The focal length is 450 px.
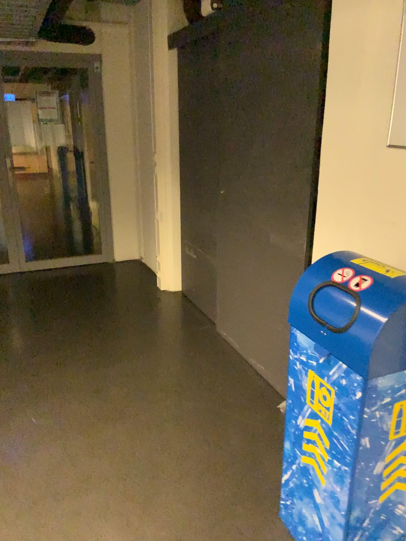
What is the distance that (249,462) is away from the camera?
6.79 feet

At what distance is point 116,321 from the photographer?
3535mm

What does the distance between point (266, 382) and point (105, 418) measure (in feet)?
3.04

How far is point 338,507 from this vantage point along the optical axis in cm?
140

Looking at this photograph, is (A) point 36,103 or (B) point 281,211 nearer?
(B) point 281,211

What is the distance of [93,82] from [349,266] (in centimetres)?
402

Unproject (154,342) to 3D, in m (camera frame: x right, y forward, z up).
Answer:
(-0.34, 3.19, -0.55)

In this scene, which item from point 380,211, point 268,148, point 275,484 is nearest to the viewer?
point 380,211

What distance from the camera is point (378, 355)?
1.18 meters

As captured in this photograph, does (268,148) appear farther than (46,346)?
No

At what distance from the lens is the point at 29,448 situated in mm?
2158

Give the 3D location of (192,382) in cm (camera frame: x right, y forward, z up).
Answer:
(-6, 270, -71)

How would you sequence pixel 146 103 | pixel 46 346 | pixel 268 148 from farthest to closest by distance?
pixel 146 103 > pixel 46 346 > pixel 268 148

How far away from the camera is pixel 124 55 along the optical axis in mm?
4426

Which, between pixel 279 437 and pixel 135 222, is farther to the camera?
pixel 135 222

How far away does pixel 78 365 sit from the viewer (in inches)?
114

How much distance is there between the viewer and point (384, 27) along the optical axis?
1.51 m

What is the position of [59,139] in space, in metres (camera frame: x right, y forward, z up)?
(-1.44, 4.52, 1.26)

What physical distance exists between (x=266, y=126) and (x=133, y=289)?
230cm

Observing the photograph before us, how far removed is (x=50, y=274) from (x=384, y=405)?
398cm

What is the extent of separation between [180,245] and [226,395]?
70.3 inches

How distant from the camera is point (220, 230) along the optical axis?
10.3 feet

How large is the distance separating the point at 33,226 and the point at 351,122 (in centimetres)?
376
